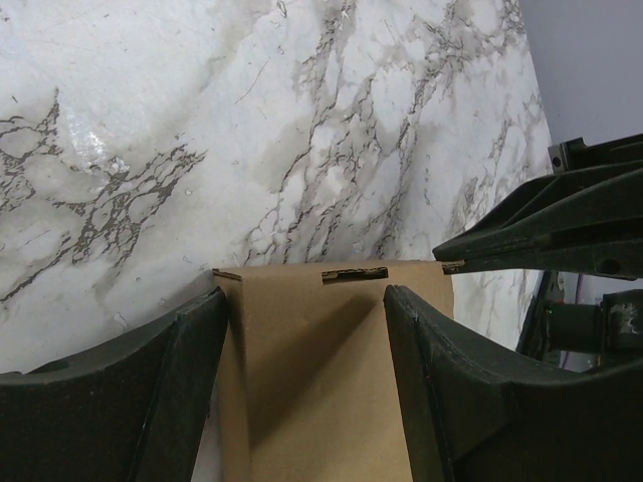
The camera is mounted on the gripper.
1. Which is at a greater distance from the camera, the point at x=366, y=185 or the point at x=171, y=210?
the point at x=366, y=185
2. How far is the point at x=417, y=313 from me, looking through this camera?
roughly 11.2 cm
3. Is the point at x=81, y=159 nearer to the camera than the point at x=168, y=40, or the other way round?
the point at x=81, y=159
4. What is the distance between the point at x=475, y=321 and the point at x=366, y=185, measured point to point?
roughly 20.2 cm
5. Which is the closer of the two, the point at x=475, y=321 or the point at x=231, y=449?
the point at x=231, y=449
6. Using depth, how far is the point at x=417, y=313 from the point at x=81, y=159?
roughly 12.9 cm
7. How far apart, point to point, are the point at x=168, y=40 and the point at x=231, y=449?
roughly 17.0 cm
